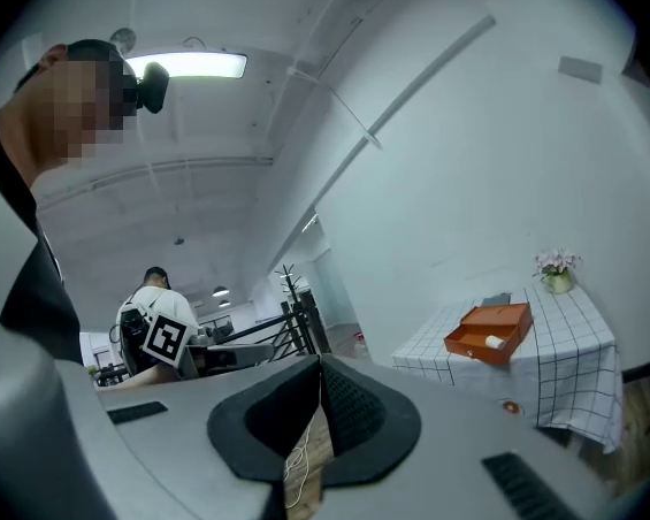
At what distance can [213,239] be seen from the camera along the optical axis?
4.270 m

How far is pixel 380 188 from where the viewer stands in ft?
4.194

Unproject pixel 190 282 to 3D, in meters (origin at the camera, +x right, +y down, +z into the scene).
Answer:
(-4.984, 0.775, 5.426)

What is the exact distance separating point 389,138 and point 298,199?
134.1 cm

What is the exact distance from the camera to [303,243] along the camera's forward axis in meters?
4.970

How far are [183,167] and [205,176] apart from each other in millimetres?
590

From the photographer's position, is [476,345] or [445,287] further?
[445,287]

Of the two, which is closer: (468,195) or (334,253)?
(468,195)

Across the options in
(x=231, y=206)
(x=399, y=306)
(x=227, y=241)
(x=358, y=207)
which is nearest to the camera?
(x=399, y=306)

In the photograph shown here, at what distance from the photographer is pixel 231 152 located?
2.165m

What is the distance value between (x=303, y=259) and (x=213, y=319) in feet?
13.460

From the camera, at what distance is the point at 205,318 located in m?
5.432

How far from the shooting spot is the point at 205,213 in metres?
3.248

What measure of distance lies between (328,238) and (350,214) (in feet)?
1.423

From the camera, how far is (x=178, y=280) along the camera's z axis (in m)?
5.192

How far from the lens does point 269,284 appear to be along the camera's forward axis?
4.787 metres

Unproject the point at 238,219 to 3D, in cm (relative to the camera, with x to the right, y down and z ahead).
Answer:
(-212.9, -103.3, 400.1)

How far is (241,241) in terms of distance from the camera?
16.437 feet

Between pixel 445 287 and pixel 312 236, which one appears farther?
pixel 312 236

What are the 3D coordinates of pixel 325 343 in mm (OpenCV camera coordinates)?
(4, 1401, 2727)

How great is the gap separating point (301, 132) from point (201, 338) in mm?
2291

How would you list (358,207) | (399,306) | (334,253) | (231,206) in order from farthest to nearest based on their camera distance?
1. (231,206)
2. (334,253)
3. (358,207)
4. (399,306)

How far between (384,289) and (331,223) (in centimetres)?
87.9
